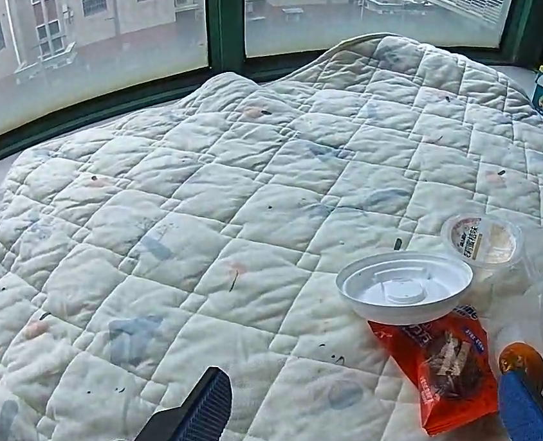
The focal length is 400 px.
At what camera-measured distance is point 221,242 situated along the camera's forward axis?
1.102 ft

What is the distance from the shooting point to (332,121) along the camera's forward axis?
474 millimetres

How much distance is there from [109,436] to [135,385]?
0.041m

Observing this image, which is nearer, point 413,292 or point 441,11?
point 413,292

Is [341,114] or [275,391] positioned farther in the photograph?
[341,114]

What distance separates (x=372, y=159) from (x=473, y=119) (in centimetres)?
19.3

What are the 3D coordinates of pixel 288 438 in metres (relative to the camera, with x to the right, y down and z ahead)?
(0.005, 0.129, 0.212)

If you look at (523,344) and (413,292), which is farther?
(413,292)

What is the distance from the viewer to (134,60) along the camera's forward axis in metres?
0.556

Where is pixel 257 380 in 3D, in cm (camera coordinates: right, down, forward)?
(-1.2, 10.2, 24.2)

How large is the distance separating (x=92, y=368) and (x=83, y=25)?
1.578 ft

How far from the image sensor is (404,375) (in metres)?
0.235

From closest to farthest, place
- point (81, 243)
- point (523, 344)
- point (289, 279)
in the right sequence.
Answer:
1. point (523, 344)
2. point (289, 279)
3. point (81, 243)

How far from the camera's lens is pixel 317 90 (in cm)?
54.6

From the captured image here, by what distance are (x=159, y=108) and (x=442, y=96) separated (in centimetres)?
40.5

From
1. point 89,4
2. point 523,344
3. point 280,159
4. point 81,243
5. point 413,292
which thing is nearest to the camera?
point 523,344

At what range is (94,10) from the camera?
0.482m

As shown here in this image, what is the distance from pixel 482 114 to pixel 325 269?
365 mm

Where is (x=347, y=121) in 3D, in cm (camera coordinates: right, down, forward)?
(9.0, -12.3, 47.4)

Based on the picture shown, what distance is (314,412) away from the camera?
0.733ft

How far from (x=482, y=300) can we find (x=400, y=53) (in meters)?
0.449

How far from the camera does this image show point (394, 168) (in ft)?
1.327

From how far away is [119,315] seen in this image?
0.943 feet
